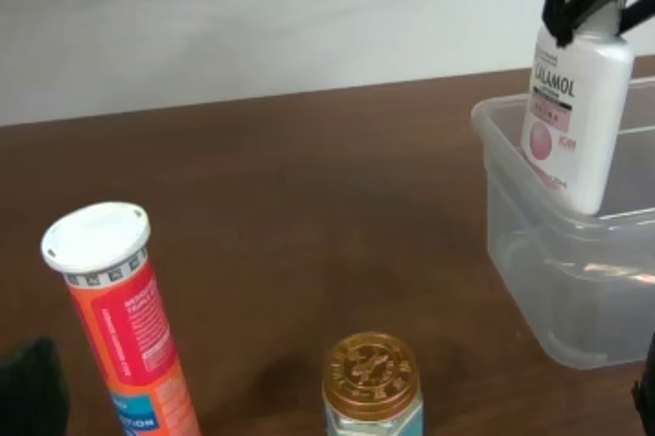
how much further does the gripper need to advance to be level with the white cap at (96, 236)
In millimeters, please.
Estimated 94 mm.

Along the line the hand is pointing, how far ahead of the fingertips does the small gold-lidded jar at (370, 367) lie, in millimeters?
Something like 112 mm.

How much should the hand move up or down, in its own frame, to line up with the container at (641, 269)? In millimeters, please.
The gripper should go 87 mm down.

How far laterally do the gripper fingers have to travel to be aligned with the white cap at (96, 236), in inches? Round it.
My estimate is 3 in left.

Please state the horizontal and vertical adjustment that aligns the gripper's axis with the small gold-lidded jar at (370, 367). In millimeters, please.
You'd move 6 mm right and 115 mm down.

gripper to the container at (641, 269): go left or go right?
My answer: right.

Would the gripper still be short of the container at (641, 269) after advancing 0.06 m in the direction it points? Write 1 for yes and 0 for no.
1

